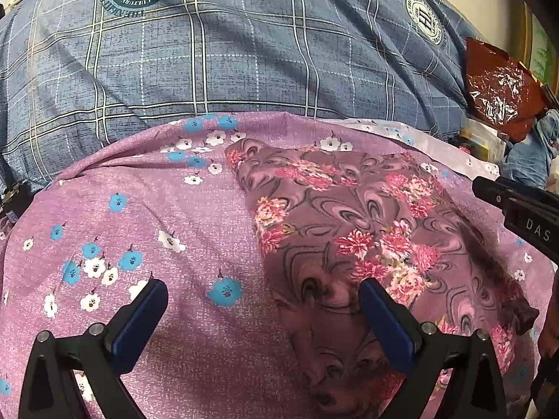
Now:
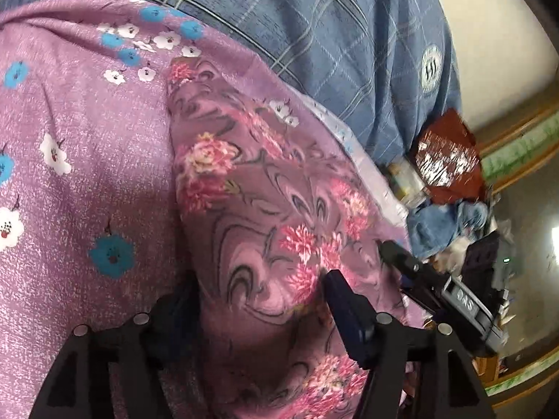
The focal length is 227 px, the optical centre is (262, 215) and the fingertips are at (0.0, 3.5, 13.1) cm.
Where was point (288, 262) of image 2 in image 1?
[346, 264]
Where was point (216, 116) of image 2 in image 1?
[265, 182]
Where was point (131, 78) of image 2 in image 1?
[206, 175]
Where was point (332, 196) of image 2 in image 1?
[384, 193]
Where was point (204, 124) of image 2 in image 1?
[259, 191]
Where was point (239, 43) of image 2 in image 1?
[267, 112]
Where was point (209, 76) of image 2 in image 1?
[254, 151]
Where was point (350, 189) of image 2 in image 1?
[407, 178]
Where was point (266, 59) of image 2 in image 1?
[297, 110]
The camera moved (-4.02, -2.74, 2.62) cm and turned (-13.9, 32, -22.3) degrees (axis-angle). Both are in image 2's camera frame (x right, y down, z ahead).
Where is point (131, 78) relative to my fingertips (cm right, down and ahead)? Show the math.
In image 1: (206, 175)
Lens distortion: too large to triangulate
Depth ≈ 13.9 cm
Right of the camera ≈ -10.8 cm
Down from the camera ≈ -11.4 cm
Offset = (right, down, depth) - fingertips = (-10.8, -11.4, 13.9) - (0.0, 3.5, 13.1) = (-10.8, -14.9, 0.8) cm
If I closed now, would that point be between the fingertips? no
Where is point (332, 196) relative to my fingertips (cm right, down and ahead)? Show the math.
In image 1: (384, 193)
Lens distortion: too large to triangulate
Depth ≈ 17.0 cm
Right of the camera ≈ 5.4 cm
Down from the camera ≈ -1.5 cm
Offset = (right, down, depth) - fingertips = (5.4, -1.5, 17.0) - (0.0, 3.5, 13.1) = (5.4, -5.0, 3.9) cm
If I closed now, would that point be between the fingertips? no
